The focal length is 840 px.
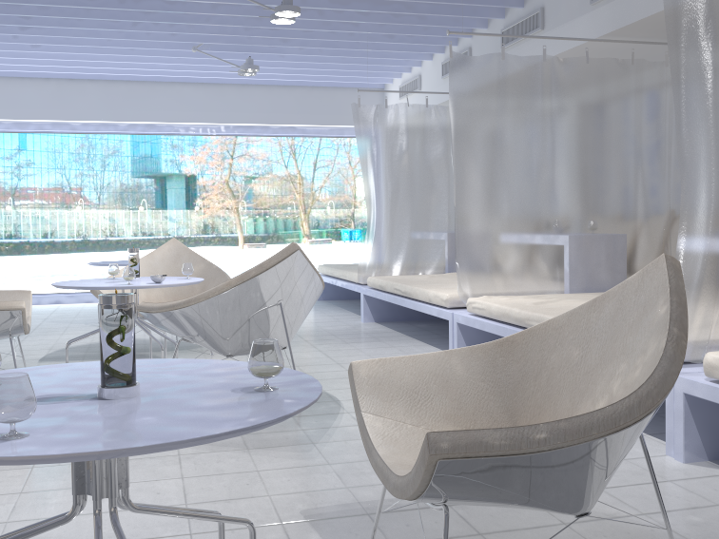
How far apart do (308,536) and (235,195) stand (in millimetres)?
9441

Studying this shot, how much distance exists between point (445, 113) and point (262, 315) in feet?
12.5

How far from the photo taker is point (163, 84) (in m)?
9.43

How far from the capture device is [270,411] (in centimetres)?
140

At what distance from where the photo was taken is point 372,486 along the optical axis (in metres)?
2.71

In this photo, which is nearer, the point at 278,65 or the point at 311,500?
the point at 311,500

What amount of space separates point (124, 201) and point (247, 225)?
1.64 metres

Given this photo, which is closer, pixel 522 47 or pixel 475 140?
pixel 475 140

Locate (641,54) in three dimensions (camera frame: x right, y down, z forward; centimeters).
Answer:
(198, -151, 584)

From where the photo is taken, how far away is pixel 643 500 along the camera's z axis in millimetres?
2515

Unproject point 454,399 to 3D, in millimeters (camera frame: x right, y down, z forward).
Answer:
(251, 345, 2237)

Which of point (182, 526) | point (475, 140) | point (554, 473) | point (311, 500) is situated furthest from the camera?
point (475, 140)

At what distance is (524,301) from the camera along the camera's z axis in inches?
181

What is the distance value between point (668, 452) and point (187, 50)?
21.0ft

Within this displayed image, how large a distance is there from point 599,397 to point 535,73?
3.57 metres

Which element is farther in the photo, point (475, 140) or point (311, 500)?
point (475, 140)

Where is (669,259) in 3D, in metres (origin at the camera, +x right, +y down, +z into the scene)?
(0.73, -0.02, 1.98)

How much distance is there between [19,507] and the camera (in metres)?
2.59

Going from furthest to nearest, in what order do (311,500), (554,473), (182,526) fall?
1. (311,500)
2. (182,526)
3. (554,473)

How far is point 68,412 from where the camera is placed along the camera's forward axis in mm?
1422

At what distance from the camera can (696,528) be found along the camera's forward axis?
2.28 metres

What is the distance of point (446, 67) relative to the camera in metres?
7.89

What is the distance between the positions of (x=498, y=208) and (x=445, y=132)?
7.62 feet
